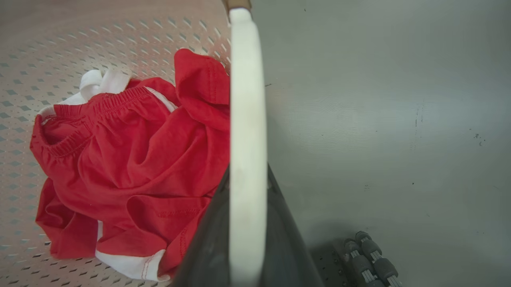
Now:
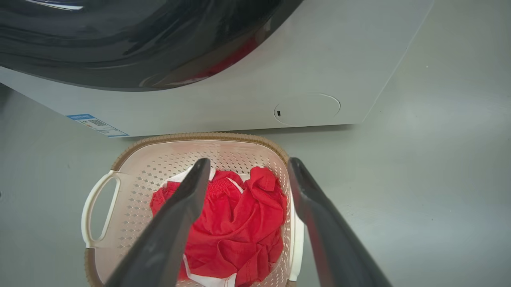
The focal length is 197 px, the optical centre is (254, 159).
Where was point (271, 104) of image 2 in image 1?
out of view
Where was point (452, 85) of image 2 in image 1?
out of view
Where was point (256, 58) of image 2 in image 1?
out of view
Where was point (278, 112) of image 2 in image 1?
out of view
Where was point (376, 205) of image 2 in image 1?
out of view
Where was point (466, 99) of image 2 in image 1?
out of view
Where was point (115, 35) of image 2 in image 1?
out of view
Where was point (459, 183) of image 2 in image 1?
out of view
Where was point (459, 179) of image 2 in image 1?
out of view
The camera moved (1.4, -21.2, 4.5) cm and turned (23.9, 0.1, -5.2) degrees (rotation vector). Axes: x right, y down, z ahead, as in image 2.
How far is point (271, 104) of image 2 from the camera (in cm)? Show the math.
Same point in image 1: out of view, so can't triangulate
Estimated depth: about 31.9 cm
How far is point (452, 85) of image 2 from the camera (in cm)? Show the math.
Same point in image 1: out of view, so can't triangulate
Estimated depth: about 37.7 cm
